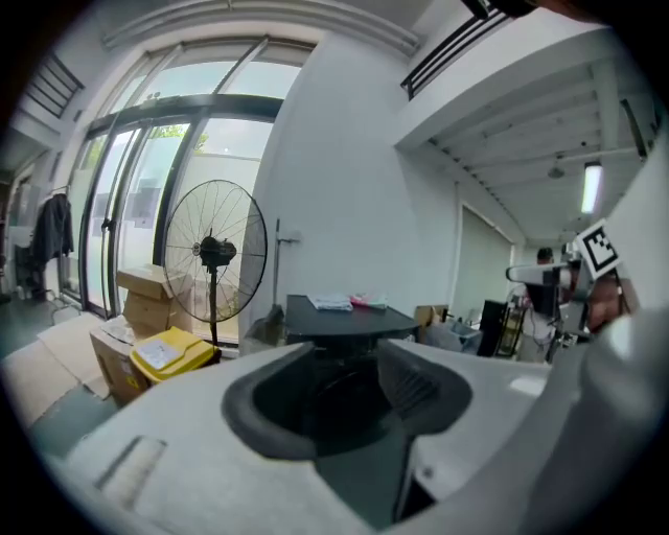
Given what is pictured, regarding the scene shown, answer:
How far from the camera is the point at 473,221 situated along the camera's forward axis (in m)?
2.17

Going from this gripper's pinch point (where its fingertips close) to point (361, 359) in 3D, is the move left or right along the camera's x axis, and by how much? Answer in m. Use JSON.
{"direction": "right", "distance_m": 0.069}

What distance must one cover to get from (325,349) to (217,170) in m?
1.75

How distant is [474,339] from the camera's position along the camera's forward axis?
1.33 metres

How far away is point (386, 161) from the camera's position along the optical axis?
1369mm

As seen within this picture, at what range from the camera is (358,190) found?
1.29 metres

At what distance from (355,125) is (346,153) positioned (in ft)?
1.20

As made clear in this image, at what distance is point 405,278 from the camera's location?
1.56 metres

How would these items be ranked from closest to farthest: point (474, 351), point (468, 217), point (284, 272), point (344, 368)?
point (344, 368) < point (284, 272) < point (474, 351) < point (468, 217)

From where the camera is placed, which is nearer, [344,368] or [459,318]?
[344,368]

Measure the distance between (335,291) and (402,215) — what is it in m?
1.00

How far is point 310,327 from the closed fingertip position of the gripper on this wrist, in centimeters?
46.4

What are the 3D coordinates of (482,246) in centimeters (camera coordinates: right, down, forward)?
(264.4, -36.5, 235.3)

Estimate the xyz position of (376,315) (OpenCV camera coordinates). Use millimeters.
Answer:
(178, 243, 746)

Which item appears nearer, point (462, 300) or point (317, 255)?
point (317, 255)

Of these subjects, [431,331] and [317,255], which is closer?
[317,255]

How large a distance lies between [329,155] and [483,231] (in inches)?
119.35

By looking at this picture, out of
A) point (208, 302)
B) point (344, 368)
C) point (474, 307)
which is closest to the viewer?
point (344, 368)

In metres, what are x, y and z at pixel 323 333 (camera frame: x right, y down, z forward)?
(-0.056, 0.226, 0.495)

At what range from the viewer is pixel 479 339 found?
1.38 m

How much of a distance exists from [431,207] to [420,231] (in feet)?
1.17

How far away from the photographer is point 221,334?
1284mm

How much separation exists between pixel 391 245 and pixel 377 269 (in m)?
0.27

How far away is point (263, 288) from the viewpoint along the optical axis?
1084 millimetres

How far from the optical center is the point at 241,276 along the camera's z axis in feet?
3.33

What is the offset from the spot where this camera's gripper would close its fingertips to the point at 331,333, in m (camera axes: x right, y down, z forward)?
(-0.037, 0.177, 0.397)

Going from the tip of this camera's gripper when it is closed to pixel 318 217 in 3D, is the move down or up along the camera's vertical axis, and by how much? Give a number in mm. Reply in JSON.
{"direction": "up", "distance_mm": 428}
